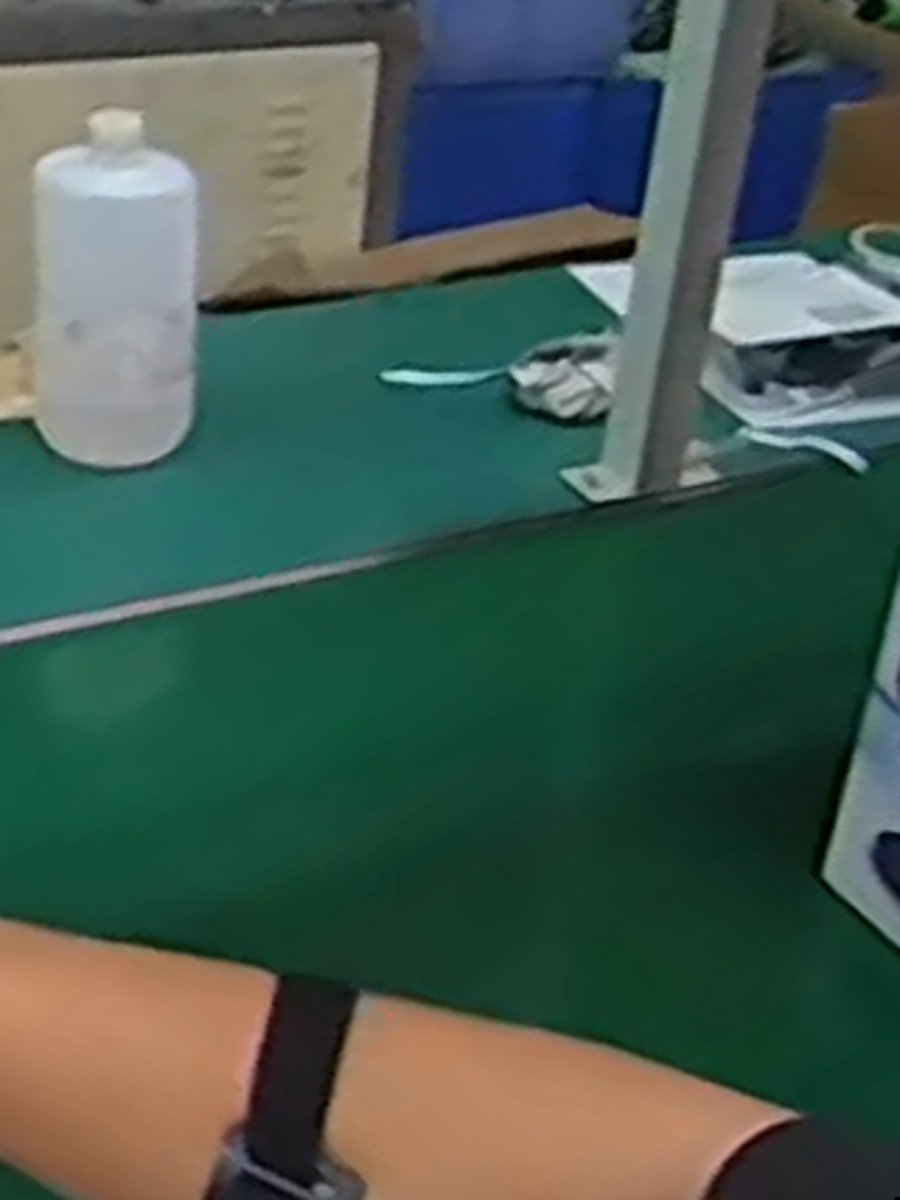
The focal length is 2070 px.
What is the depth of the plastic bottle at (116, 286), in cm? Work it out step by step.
Edge pixels: (116, 107), (116, 469)
True span: about 21.5 cm
Apparent span = 469 - 107 = 362 px
Depth = focal length * true span / apparent span = 2070 * 21.5 / 362 = 122.9 cm
